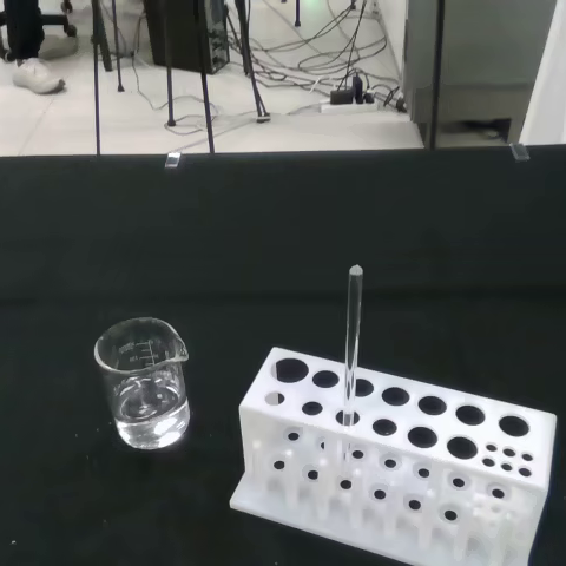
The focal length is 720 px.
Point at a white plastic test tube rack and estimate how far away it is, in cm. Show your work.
Pixel: (439, 484)
Endpoints: (242, 431), (543, 503)
Size in the image = √((543 − 242)² + (503 − 431)²) = 309 px
Actual size ≈ 22.5 cm
Distance = focal length × actual size / size in the image = 720 × 22.5 / 309 = 52.4 cm
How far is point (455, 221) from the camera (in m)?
0.907
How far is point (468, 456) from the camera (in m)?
0.512
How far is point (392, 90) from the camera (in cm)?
301.2
